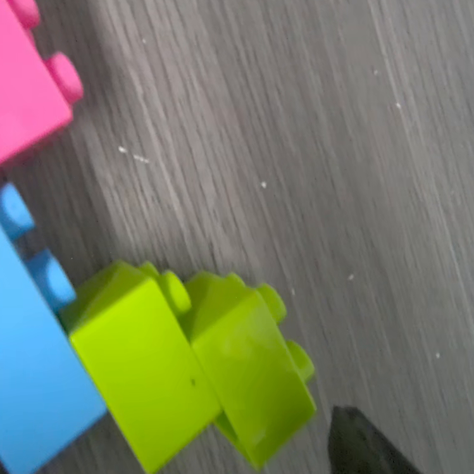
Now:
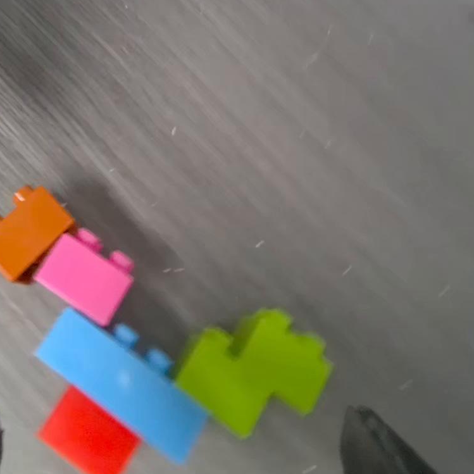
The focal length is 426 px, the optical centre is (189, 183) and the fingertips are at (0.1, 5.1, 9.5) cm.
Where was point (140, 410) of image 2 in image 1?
out of view
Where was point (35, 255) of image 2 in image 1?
out of view
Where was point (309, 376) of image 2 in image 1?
[282, 408]
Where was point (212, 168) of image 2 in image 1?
[251, 42]
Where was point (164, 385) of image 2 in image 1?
[49, 329]
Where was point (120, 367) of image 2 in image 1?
out of view
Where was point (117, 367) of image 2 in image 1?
out of view
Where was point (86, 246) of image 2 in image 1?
[12, 9]
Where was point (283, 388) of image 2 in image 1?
[237, 413]
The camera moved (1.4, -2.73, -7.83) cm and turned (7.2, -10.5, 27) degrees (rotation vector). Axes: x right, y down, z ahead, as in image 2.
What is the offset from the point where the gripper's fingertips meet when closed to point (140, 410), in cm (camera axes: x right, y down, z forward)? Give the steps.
Match in image 1: out of view, so can't triangulate
Depth by eye ≈ 14.6 cm
Right of the camera ≈ -1.7 cm
Down from the camera ≈ 7.3 cm
From the fingertips = (right, down, depth) − fingertips = (-1.7, 7.3, 14.6) − (0.1, 5.1, 9.5) = (-1.8, 2.2, 5.1) cm
Would closing now pinch that exact spot? no
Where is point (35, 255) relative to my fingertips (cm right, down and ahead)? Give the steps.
Match in image 1: out of view, so can't triangulate
Depth by eye ≈ 16.2 cm
Right of the camera ≈ -5.8 cm
Down from the camera ≈ 2.5 cm
From the fingertips = (right, down, depth) − fingertips = (-5.8, 2.5, 16.2) − (0.1, 5.1, 9.5) = (-5.9, -2.6, 6.7) cm
Would closing now pinch that exact spot? no
